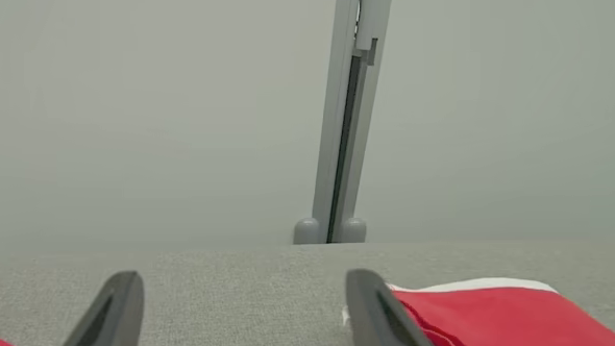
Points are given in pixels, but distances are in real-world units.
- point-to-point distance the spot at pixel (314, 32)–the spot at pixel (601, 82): 0.440 meters.
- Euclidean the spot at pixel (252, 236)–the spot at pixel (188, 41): 0.296 meters.
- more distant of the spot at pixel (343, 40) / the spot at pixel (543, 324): The spot at pixel (343, 40).
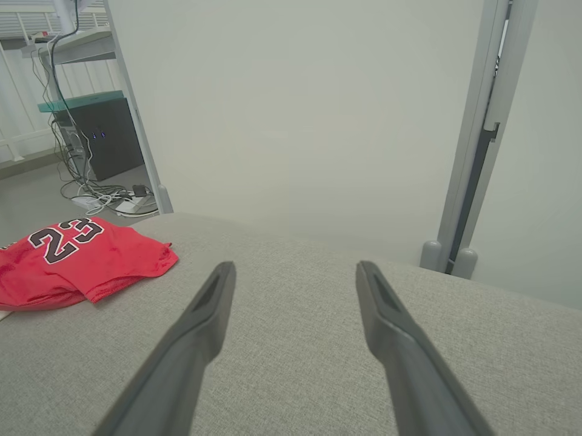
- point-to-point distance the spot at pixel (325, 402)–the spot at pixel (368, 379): 0.043 meters.
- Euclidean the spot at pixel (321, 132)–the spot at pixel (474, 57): 0.323 meters.
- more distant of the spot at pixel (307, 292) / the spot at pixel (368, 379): The spot at pixel (307, 292).
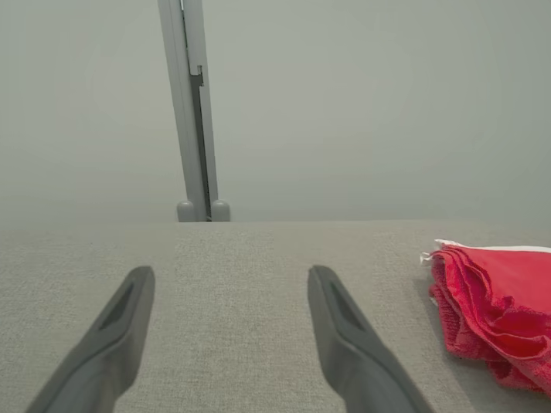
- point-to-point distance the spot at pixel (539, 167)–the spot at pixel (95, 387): 0.878 meters.
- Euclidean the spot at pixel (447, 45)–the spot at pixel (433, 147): 0.170 meters.
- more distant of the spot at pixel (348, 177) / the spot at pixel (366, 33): The spot at pixel (348, 177).
